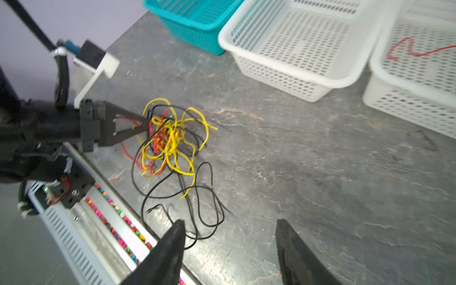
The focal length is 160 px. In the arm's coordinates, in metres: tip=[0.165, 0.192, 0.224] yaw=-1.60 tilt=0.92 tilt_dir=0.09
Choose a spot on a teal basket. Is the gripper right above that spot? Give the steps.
Teal basket: at (200, 29)
Going straight down, the gripper lands at: (247, 221)
Error right in the picture: about -0.079 m
Error up in the picture: about 0.357 m
Picture right, in the arm's axes = (cos(yaw), sin(yaw)) = (cos(-1.60), sin(-1.60)) = (-0.029, -1.000)
Picture up, in the arm's axes = (-sin(yaw), cos(yaw)) = (1.000, -0.029)
Move = error right * picture right + error up * picture up = -0.079 * (-0.029, -1.000) + 0.357 * (1.000, -0.029) = (0.359, 0.069) m
Target = tip + move = (0.165, 0.192) + (0.359, 0.069) = (0.524, 0.261) m
Length of the move = sqrt(0.359^2 + 0.069^2) = 0.366 m
Lined up (within 0.02 m)? 0.366 >= 0.02, so no
